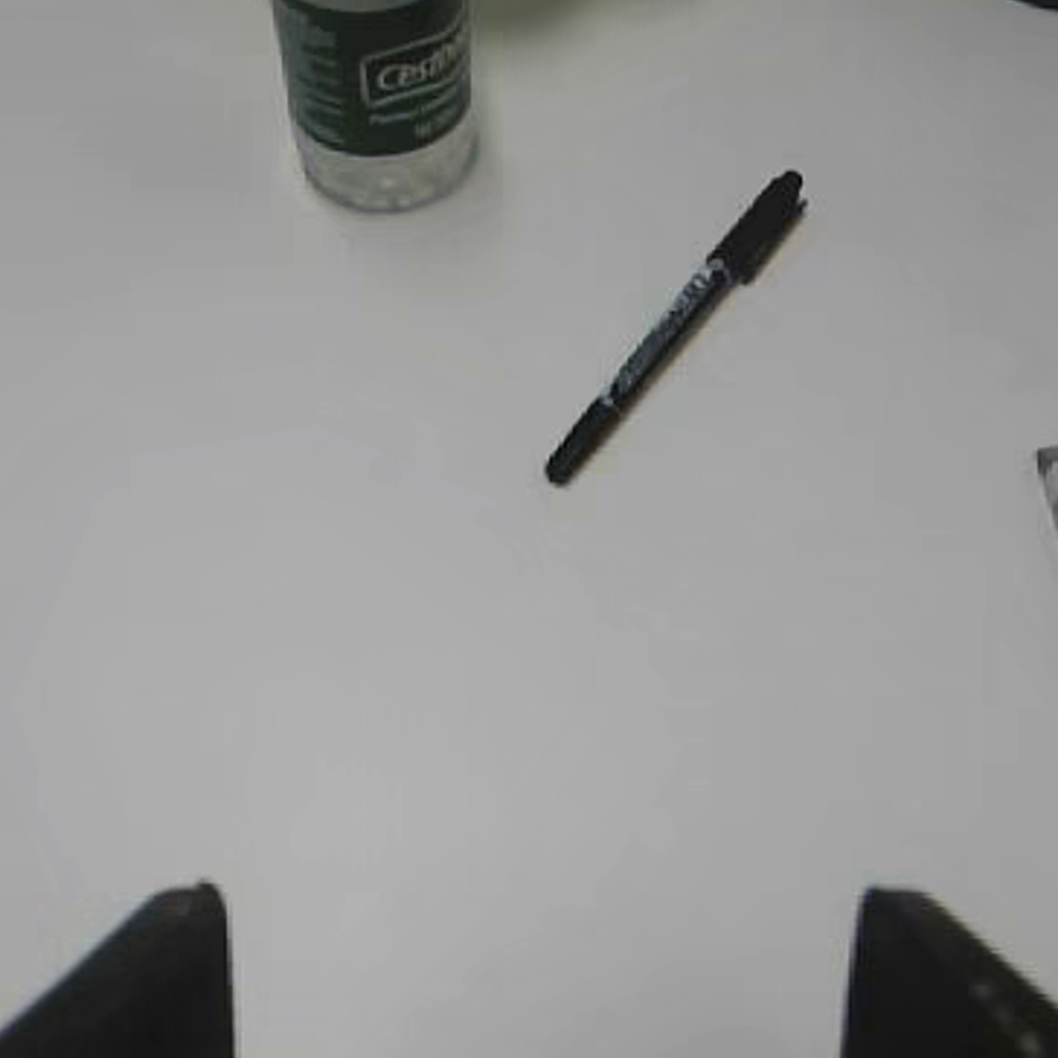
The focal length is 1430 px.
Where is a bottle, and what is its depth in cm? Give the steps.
Position in the image: (376, 33)
Endpoints: (287, 89), (470, 78)
Apparent size = sqrt((470 - 287)^2 + (89 - 78)^2) = 183 px
Physical size: about 5.6 cm
Depth = focal length * physical size / apparent size = 1430 * 5.6 / 183 = 43.8 cm
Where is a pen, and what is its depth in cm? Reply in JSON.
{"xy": [771, 216], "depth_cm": 45.7}
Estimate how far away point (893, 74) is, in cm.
50.2
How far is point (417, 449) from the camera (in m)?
0.42
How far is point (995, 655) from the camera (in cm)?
38.8
